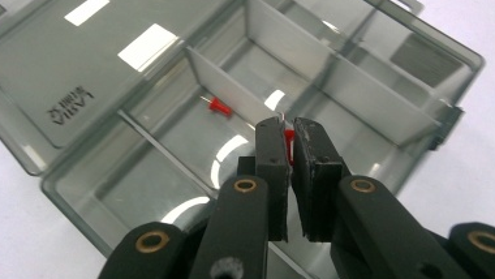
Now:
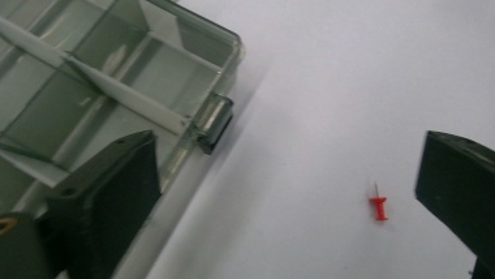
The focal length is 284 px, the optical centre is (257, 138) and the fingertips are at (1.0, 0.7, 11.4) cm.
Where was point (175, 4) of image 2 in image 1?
[419, 20]
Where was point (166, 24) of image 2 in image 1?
[389, 37]
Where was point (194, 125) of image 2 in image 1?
[439, 129]
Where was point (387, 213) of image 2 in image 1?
out of view
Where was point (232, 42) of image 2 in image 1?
[470, 61]
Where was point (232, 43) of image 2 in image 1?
[468, 62]
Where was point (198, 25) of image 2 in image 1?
[434, 41]
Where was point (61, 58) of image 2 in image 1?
[330, 54]
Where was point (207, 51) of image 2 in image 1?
[420, 65]
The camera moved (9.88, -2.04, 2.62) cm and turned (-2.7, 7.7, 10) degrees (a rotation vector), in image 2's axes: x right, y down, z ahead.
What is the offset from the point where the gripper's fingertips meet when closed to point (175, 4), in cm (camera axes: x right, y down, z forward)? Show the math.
Same point in image 1: (419, 20)
Lens distortion: small
Without the rotation = (419, 20) rotated by (2.7, -7.7, -10) degrees = (352, -11)
Disparity in x = 352 - 175 = 177 px
Pixels from centre = 352 - 257 = 95 px
Depth = (focal length × move right - pixels from centre × move ahead) / disparity = (284 × 9.88 - 95 × 2.62) / 177 = (2805.92 - 248.9) / 177 = 2557.02 / 177 = 14.4 cm
Right of the camera = (x - centre x) × depth / focal length = (175 - 257) × 14.4 / 284 = -4.2 cm
Down from the camera = (y - centre y) × depth / focal length = (4 - 138) × 14.4 / 284 = -6.8 cm
Offset = (right, down, depth) - fingertips = (-4.2, -6.8, 14.4) - (1.0, 0.7, 11.4) = (-5.2, -7.5, 3.0) cm
Between the fingers? no
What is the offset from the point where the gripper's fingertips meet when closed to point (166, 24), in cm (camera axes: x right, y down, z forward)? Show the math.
Same point in image 1: (389, 37)
Lens distortion: small
Without the rotation = (389, 37) rotated by (2.7, -7.7, -10) degrees = (328, 9)
Disparity in x = 328 - 166 = 162 px
Pixels from centre = 328 - 257 = 71 px
Depth = (focal length × move right - pixels from centre × move ahead) / disparity = (284 × 9.88 - 71 × 2.62) / 162 = (2805.92 - 186.02) / 162 = 2619.9 / 162 = 16.2 cm
Right of the camera = (x - centre x) × depth / focal length = (166 - 257) × 16.2 / 284 = -5.2 cm
Down from the camera = (y - centre y) × depth / focal length = (24 - 138) × 16.2 / 284 = -6.5 cm
Offset = (right, down, depth) - fingertips = (-5.2, -6.5, 16.2) - (1.0, 0.7, 11.4) = (-6.2, -7.2, 4.8) cm
Between the fingers? no
